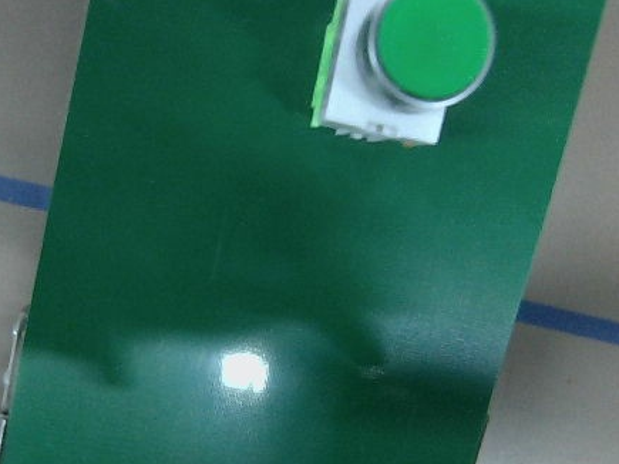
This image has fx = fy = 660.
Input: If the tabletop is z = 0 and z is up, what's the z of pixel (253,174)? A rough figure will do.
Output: Its height is 0 cm.
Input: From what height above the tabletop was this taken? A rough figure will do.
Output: It's 20 cm up.
